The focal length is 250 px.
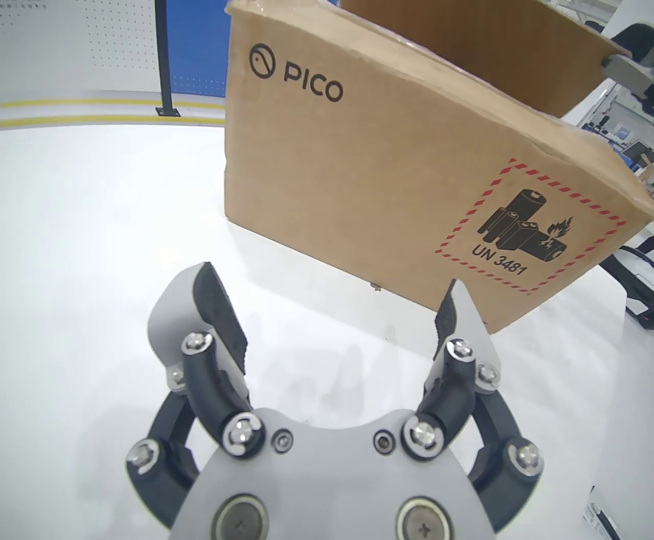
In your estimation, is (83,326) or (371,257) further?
(371,257)

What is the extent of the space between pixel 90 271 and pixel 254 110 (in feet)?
0.565

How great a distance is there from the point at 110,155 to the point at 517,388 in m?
0.496

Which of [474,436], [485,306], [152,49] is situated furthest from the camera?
[152,49]

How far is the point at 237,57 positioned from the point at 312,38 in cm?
5.1

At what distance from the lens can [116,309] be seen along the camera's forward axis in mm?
164

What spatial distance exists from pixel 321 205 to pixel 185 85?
2.093 meters

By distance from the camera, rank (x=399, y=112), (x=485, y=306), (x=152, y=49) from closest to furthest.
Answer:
(x=399, y=112)
(x=485, y=306)
(x=152, y=49)

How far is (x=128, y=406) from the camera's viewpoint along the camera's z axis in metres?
0.132

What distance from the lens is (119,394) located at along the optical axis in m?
0.134

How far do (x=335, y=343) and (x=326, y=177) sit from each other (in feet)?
0.432

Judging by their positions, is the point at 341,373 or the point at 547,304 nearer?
the point at 341,373

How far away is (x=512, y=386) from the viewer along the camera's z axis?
0.217 m

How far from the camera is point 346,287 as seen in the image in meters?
0.240

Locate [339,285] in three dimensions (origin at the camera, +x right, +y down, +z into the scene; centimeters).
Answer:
(0.6, 1.5, 24.0)

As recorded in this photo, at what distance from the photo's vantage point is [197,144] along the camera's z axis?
1.091ft

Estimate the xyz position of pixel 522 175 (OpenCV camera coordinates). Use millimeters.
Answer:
(121, -61, 150)

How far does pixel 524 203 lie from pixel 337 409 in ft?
0.623

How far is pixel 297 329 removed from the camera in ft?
0.640

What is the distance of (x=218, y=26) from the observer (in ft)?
4.770

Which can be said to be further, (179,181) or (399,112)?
(179,181)

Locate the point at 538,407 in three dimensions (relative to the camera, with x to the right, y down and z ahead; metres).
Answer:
(0.186, 0.125, 0.208)

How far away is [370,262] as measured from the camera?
0.235 meters
